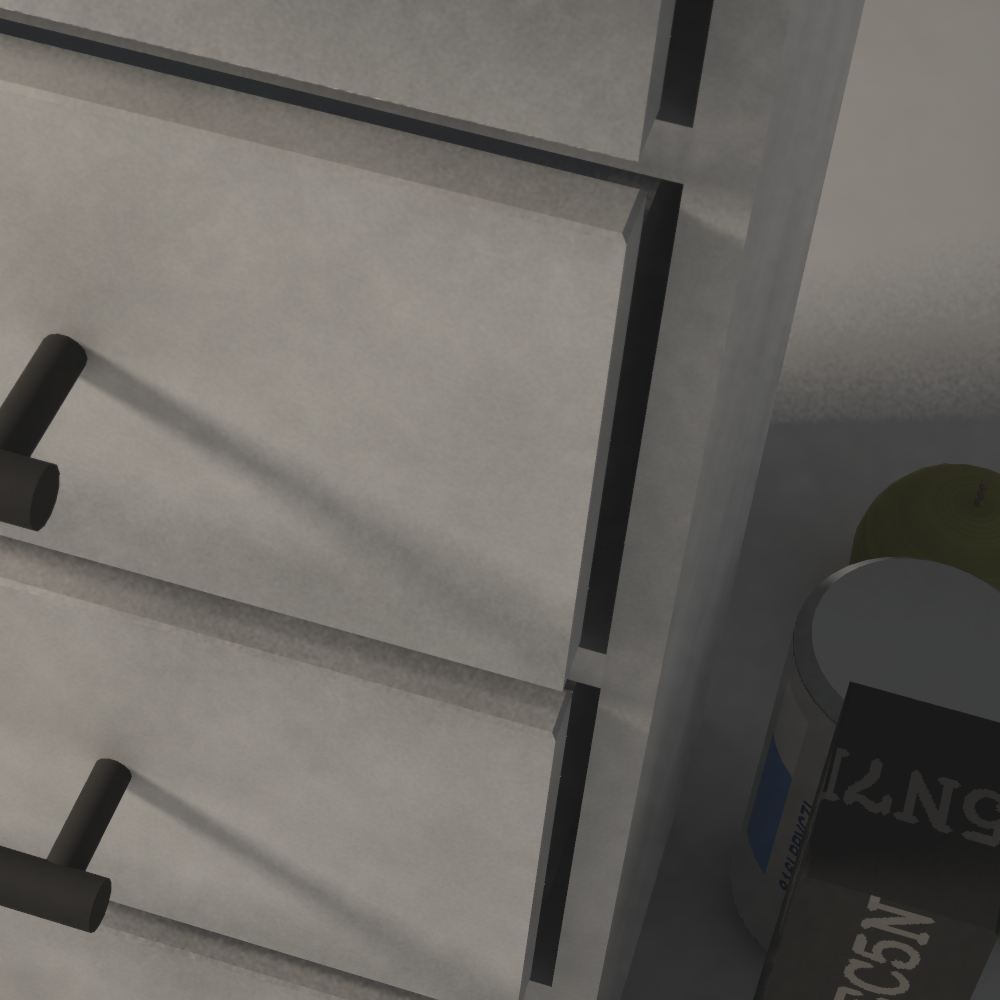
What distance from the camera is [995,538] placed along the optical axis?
681 mm

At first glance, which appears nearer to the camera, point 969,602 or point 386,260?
point 386,260

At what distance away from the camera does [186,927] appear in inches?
20.02

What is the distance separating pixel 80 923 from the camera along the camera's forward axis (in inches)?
16.95

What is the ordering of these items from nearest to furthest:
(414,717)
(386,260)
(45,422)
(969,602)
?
1. (386,260)
2. (45,422)
3. (414,717)
4. (969,602)

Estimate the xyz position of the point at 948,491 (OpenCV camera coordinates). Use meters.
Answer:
(0.139, -0.003, 0.691)

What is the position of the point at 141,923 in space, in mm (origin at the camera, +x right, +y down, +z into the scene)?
(-82, 97, 508)

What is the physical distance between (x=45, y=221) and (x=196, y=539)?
71mm

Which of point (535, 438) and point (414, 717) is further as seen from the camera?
point (414, 717)

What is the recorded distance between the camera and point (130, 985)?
52.3cm

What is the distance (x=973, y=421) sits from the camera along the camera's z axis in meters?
0.797

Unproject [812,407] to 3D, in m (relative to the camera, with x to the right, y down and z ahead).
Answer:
(0.112, -0.033, 0.797)

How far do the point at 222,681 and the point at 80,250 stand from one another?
105 mm

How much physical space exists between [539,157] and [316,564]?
13.7 centimetres

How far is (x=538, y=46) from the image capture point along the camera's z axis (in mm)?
292

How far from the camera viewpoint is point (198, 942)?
506 millimetres

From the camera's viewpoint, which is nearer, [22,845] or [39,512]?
[39,512]

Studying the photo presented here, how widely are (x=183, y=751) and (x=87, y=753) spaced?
0.078 ft

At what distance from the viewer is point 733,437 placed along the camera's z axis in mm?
433

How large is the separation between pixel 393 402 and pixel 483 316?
2.7 centimetres

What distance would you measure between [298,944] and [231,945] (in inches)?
1.08

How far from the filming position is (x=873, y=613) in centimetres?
57.8

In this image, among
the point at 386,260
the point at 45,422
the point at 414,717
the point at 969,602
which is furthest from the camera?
the point at 969,602
